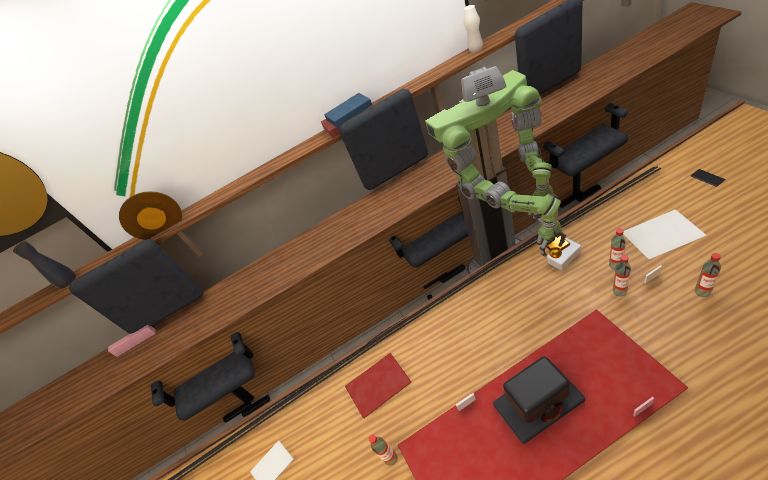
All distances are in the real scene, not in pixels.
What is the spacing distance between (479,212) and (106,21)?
2113 mm

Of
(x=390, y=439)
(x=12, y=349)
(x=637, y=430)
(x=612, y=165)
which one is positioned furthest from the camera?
(x=612, y=165)

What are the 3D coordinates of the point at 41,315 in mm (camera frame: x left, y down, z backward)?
(2295, 506, -2918)

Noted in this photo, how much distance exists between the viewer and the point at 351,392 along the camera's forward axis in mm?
2122

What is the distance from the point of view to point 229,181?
2.69m

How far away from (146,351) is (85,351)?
104.6 cm

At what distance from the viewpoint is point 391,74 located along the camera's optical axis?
277.2cm

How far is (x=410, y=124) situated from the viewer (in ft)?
8.90

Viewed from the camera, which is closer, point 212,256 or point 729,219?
point 729,219

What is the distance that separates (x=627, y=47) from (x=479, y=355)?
8.375ft

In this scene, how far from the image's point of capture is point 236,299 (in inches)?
103.76

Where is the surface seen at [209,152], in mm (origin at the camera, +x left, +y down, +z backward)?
(1017, -510, -2538)

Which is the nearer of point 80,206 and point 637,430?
point 637,430

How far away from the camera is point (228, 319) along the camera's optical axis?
2.54 meters

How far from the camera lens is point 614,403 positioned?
1.74 meters

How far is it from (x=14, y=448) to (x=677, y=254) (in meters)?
3.62

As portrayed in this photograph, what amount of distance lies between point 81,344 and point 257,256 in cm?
138.8

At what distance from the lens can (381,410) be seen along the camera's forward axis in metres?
2.03

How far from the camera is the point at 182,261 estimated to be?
124.45 inches

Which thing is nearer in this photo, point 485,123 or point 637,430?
point 637,430

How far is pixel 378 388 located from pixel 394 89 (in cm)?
185.6

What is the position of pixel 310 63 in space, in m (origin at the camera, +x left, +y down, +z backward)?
(0.423, -1.016, -2.508)

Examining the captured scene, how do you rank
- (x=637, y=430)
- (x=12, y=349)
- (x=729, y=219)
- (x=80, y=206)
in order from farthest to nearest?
(x=12, y=349)
(x=80, y=206)
(x=729, y=219)
(x=637, y=430)
